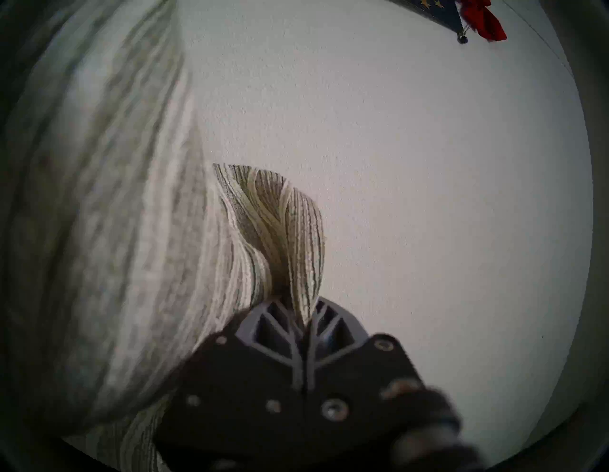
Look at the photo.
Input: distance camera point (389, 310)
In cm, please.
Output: about 44.1 cm
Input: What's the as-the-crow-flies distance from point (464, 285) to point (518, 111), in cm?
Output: about 54.3 cm
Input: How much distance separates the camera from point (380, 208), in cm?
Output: about 41.8 cm
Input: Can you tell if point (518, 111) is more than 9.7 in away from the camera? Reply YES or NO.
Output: YES
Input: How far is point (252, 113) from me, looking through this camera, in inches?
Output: about 13.5 in
